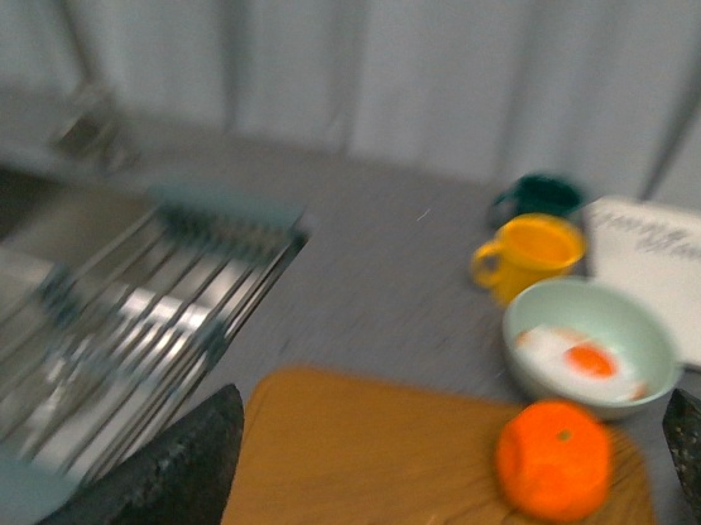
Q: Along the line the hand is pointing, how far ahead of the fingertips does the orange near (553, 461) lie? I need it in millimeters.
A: 137
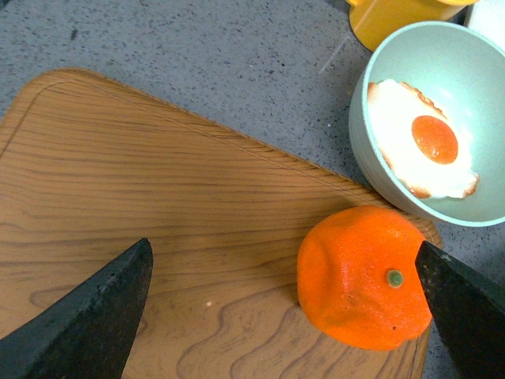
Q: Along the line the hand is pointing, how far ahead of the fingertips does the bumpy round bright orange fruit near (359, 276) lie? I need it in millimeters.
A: 26
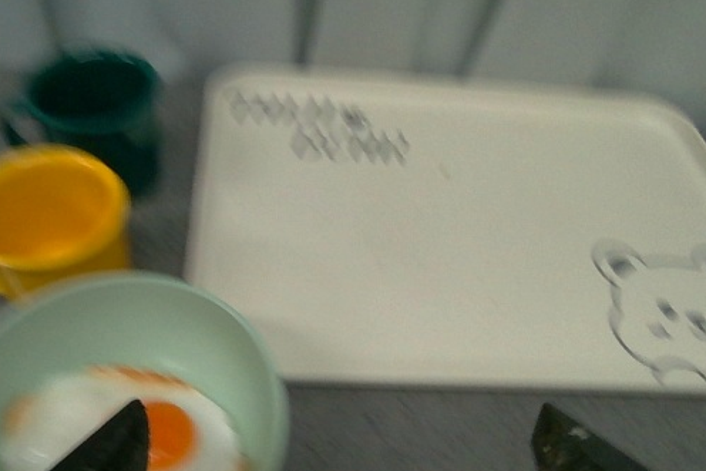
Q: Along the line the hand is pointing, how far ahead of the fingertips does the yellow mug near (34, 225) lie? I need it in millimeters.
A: 202
